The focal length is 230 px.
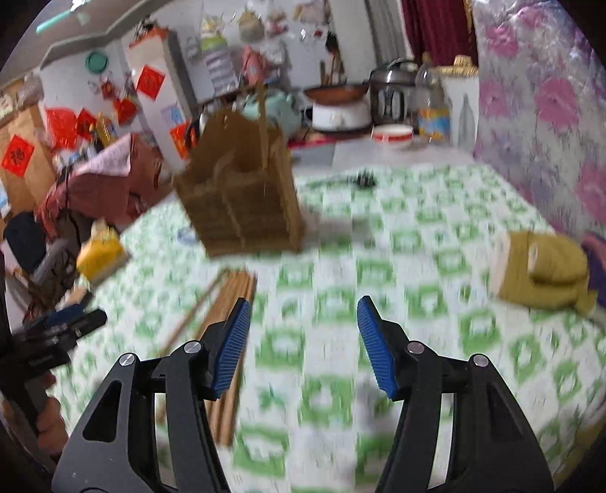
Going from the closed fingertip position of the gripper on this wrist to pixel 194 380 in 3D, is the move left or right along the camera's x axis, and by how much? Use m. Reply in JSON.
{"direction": "left", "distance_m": 0.036}

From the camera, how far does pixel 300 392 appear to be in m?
0.16

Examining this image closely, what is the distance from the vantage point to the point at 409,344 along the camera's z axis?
0.07 metres

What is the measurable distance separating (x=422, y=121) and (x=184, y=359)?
761mm

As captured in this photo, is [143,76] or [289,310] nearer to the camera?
[289,310]

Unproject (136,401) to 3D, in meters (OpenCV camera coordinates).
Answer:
(-0.053, 0.051, 0.047)

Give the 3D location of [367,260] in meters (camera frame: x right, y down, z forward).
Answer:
(0.075, 0.021, 0.268)

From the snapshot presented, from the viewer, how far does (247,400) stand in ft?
0.53

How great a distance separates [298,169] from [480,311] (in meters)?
0.55

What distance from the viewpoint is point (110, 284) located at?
1.102 feet

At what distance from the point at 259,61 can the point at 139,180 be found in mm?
1471

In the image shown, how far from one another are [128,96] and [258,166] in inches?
121.44

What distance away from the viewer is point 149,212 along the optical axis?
0.63 meters

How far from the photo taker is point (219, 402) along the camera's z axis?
15.8cm

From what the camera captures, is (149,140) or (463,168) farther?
(149,140)

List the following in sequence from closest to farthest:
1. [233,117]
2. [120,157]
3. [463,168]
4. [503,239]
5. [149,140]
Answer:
[503,239] → [233,117] → [463,168] → [120,157] → [149,140]

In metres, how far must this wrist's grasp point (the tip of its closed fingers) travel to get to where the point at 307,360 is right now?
0.09

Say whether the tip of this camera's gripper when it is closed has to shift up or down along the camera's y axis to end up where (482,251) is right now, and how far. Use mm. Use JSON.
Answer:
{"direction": "up", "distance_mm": 26}

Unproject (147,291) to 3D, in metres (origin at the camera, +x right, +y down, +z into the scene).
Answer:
(-0.244, 0.076, 0.301)

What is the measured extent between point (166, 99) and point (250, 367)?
263.9 cm

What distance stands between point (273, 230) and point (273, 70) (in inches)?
86.89

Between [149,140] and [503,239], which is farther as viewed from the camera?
[149,140]

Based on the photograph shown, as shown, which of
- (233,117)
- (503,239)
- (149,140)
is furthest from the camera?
(149,140)

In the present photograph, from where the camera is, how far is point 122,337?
23.0 centimetres

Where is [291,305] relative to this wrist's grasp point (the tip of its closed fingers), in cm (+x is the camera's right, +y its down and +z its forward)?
(-1.4, 2.9, 11.0)

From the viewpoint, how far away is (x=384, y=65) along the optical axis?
2.227 ft

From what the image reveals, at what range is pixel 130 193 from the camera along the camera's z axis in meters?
1.52
